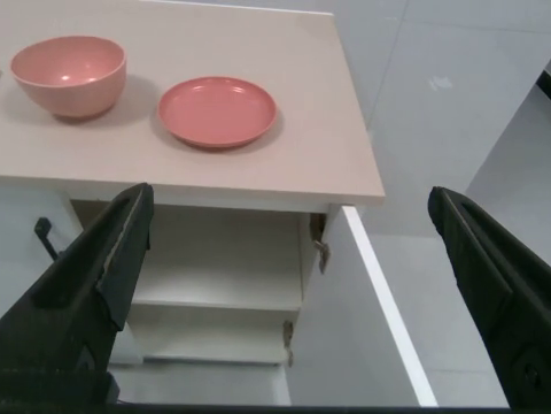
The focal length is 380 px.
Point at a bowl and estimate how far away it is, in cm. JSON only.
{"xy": [68, 74], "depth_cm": 54.9}
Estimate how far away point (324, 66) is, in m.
0.71
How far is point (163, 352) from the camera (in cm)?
95.6
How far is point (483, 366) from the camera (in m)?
1.14
